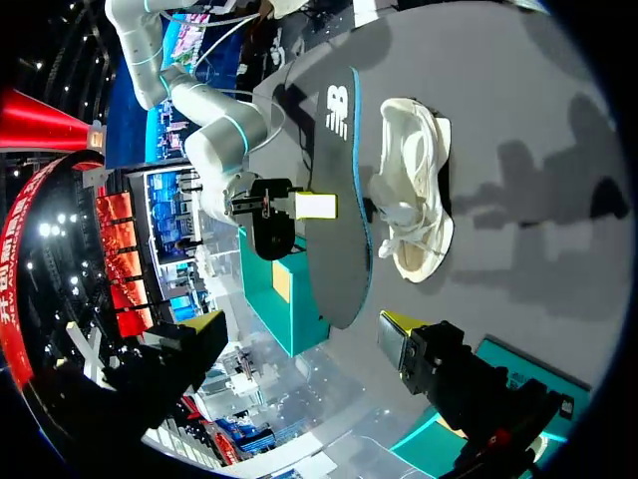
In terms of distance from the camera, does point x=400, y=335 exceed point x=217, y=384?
no
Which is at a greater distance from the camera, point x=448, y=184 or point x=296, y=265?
Point x=296, y=265 is further.
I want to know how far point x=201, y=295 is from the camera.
5.350 meters.
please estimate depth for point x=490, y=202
It's roughly 0.228 meters from the lens.
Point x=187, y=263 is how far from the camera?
The camera is 5.692 meters from point x=187, y=263.
